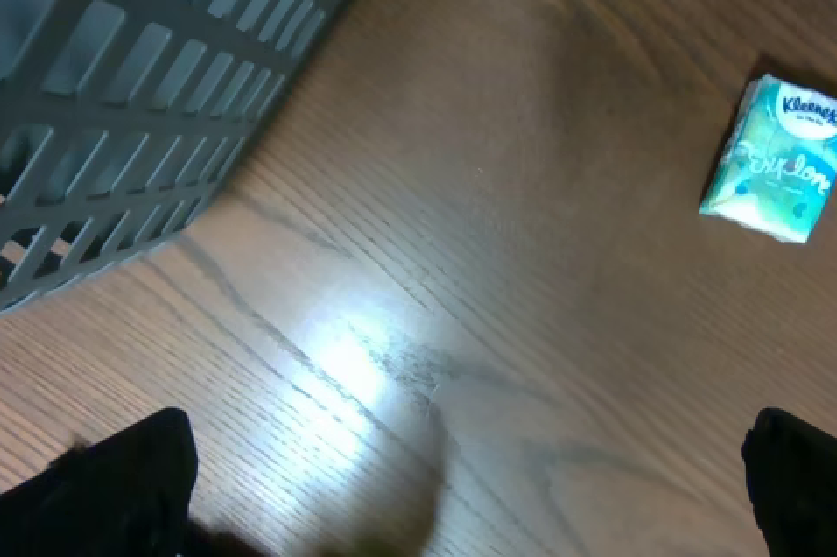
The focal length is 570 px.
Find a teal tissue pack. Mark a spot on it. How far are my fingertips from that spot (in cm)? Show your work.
Where the fingertips would meet: pixel (459, 444), depth: about 9.5 cm
Teal tissue pack: pixel (797, 125), depth: about 28.0 cm
Forward = object depth - fingertip depth = 28.0 - 9.5 = 18.5 cm
Right of the fingertips: about 16.6 cm
Down from the fingertips: about -9.2 cm
Total distance = sqrt(forward^2 + right^2 + down^2) = sqrt(18.5^2 + 16.6^2 + (-9.2)^2) = 26.5 cm
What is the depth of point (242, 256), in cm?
33.7
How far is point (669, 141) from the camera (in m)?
0.314
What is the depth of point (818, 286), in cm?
31.7
